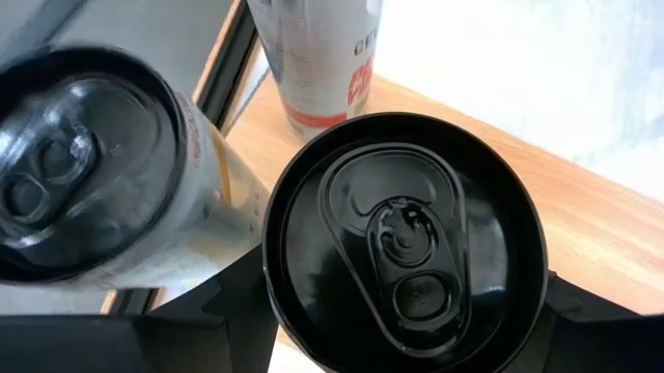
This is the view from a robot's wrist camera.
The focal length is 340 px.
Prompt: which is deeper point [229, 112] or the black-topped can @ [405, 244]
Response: Point [229, 112].

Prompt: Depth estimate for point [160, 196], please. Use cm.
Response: 7.0 cm.

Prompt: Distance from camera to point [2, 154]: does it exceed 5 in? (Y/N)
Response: N.

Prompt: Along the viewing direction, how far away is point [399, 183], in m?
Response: 0.081 m.

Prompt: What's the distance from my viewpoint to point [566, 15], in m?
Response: 0.317 m.

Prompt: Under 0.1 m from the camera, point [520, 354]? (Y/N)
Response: Y.

